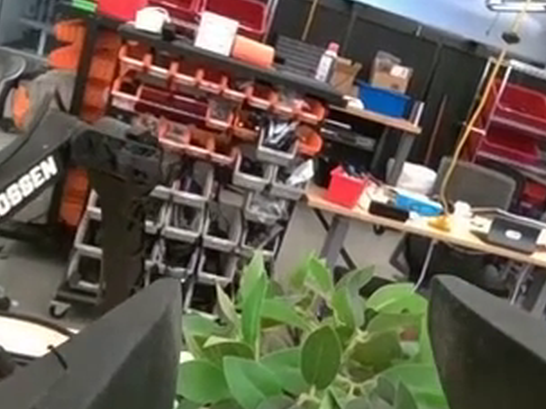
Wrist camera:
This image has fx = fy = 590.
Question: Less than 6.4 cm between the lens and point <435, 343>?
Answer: no

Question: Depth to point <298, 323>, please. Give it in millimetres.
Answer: roughly 315 mm

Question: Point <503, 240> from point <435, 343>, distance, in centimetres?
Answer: roughly 272.9 cm

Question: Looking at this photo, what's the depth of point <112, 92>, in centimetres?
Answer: roughly 227.3 cm

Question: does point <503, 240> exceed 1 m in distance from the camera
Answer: yes

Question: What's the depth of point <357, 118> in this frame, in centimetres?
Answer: roughly 486.5 cm

